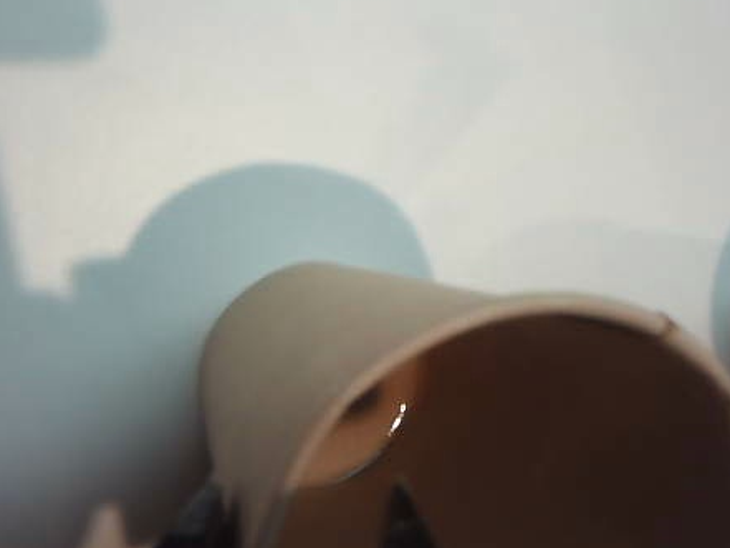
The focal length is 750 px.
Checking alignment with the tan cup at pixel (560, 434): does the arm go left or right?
Confirmed: right.
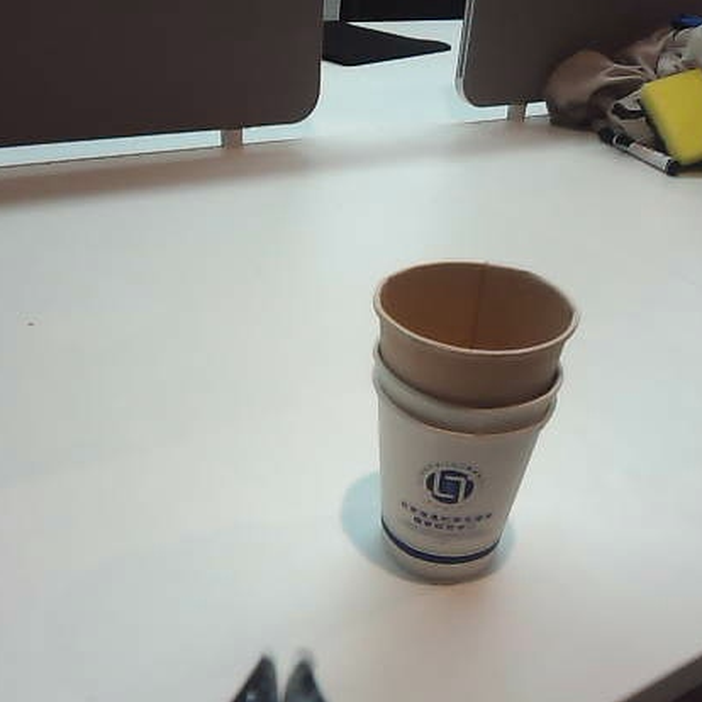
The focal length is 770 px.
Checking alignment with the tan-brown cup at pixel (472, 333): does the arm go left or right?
Confirmed: right.
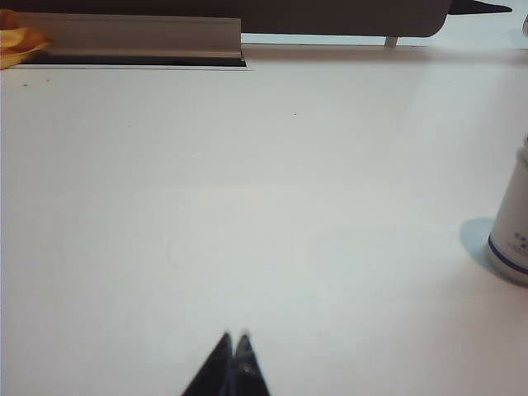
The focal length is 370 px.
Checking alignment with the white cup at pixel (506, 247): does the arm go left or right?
Confirmed: right.
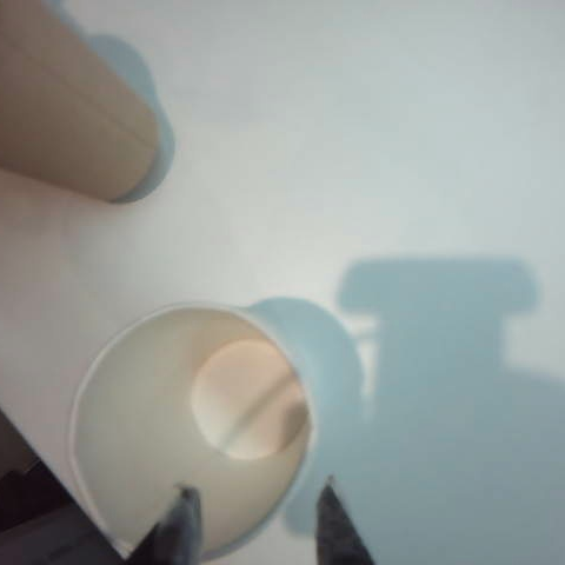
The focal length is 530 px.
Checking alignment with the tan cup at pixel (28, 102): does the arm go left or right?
Confirmed: left.
